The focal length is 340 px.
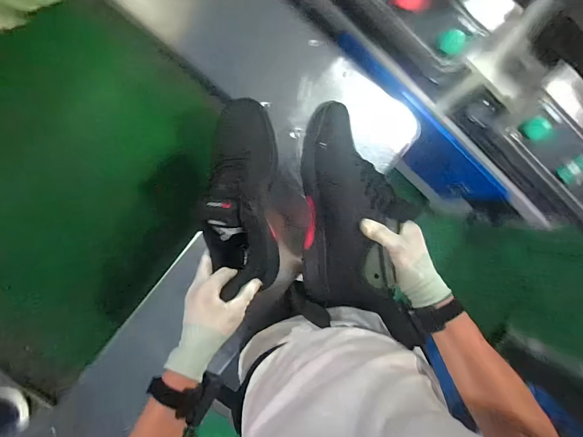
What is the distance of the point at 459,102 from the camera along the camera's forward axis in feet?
2.655

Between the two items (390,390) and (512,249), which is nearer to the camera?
(390,390)

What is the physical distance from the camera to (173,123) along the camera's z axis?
30.08 inches

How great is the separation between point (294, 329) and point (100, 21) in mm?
709

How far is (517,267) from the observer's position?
1148 mm

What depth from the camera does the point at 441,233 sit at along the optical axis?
1.353 m

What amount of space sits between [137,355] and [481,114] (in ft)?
3.279

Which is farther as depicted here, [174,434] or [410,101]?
[410,101]

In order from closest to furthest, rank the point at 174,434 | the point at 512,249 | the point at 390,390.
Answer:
1. the point at 390,390
2. the point at 174,434
3. the point at 512,249

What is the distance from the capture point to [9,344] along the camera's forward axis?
0.737 meters

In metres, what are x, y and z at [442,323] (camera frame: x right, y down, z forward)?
(0.211, 0.146, 0.470)

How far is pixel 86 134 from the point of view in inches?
29.68

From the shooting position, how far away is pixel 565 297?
102.7cm

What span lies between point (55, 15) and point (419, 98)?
2.673ft

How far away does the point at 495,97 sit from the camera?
74.1cm

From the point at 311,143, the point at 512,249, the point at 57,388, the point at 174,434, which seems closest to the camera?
the point at 174,434

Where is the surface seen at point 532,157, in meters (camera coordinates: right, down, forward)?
(0.469, -0.119, 0.657)

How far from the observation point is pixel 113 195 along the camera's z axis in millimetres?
791

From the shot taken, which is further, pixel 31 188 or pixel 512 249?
pixel 512 249

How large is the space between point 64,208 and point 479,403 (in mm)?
872

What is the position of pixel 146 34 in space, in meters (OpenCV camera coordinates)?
(-0.300, -0.378, 0.696)

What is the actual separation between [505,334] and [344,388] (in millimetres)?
1165

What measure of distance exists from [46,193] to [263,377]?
2.120 feet
